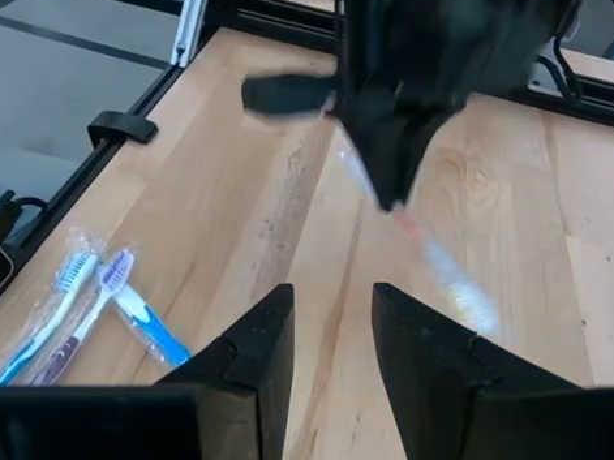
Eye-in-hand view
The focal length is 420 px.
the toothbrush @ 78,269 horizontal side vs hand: left
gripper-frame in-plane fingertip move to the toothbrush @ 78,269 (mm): left by 156, down by 72
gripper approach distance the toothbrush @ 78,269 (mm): 162
